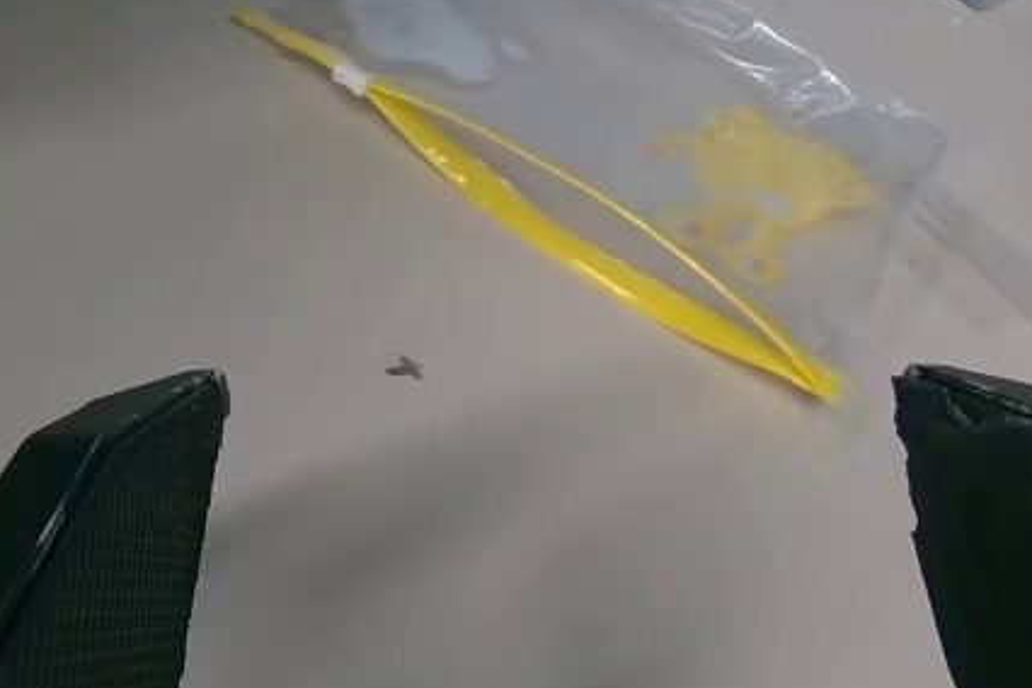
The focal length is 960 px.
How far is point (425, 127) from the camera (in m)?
0.296
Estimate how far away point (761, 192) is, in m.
0.326
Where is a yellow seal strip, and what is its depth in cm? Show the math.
Pixel: (764, 347)
Edges: (235, 13), (839, 386)
Apparent size = √((839 - 235)² + (386 - 13)²) = 710 px
True size ≈ 21.9 cm
Distance = focal length × true size / apparent size = 960 × 21.9 / 710 = 29.6 cm
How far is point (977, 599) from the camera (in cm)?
8.1
